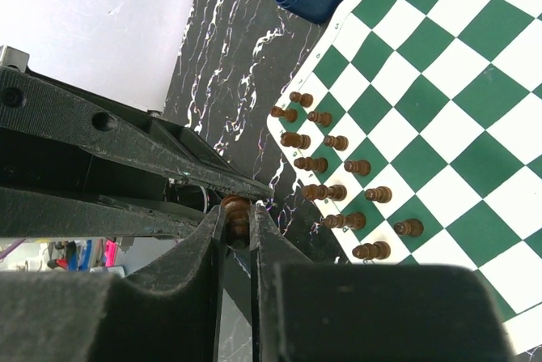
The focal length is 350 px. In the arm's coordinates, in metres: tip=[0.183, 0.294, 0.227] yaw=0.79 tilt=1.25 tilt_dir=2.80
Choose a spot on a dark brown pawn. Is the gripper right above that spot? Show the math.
Dark brown pawn: at (407, 228)
Going straight down, the gripper lands at: (453, 218)
Gap right in the picture ~ -0.027 m
Gap up in the picture ~ -0.007 m
Picture right, in the arm's axes = (cos(yaw), sin(yaw)) = (cos(0.79), sin(0.79)) = (0.704, 0.710)
Picture up, in the arm's axes = (-sin(yaw), cos(yaw)) = (-0.710, 0.704)
Move = gap right * picture right + gap up * picture up = -0.027 * (0.704, 0.710) + (-0.007) * (-0.710, 0.704) = (-0.014, -0.024) m
Target = tip + move = (0.183, 0.294) + (-0.014, -0.024) = (0.169, 0.270) m
Distance to move = sqrt((-0.014)**2 + (-0.024)**2) = 0.028 m
Lined up (within 0.02 m)? 0.028 >= 0.02, so no
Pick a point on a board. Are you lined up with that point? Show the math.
Board: at (450, 69)
Going straight down, the gripper lands at: (453, 218)
Gap right in the picture ~ 0.010 m
Gap up in the picture ~ 0.121 m
Picture right, in the arm's axes = (cos(yaw), sin(yaw)) = (cos(0.79), sin(0.79)) = (0.704, 0.710)
Picture up, in the arm's axes = (-sin(yaw), cos(yaw)) = (-0.710, 0.704)
Move = gap right * picture right + gap up * picture up = 0.010 * (0.704, 0.710) + 0.121 * (-0.710, 0.704) = (-0.079, 0.092) m
Target = tip + move = (0.183, 0.294) + (-0.079, 0.092) = (0.104, 0.386) m
Distance to move = sqrt((-0.079)**2 + 0.092**2) = 0.121 m
Lined up (within 0.02 m)? 0.121 >= 0.02, so no
